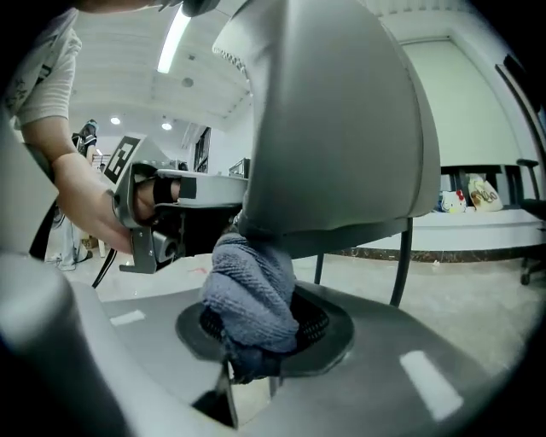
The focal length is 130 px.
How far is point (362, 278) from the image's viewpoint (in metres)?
0.664

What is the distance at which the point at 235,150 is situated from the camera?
257.6 centimetres

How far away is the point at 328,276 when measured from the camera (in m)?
0.773

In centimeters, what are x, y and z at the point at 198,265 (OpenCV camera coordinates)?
(-63.5, 42.4, 98.4)

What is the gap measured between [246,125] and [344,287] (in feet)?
9.805

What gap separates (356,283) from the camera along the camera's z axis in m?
0.624

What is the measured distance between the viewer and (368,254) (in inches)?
38.61

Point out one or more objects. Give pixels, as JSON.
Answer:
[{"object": "grey shell", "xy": [340, 129]}, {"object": "grey cloth", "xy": [253, 290]}]

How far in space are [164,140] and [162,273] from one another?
28.808 ft

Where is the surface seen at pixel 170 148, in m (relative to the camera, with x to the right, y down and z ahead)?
(-6.170, -4.055, 6.082)

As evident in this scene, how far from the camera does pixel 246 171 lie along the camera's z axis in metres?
1.364

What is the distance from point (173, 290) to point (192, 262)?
491 millimetres

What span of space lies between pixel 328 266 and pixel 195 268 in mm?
1058

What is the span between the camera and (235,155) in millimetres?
2584

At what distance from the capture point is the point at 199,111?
234.7 centimetres
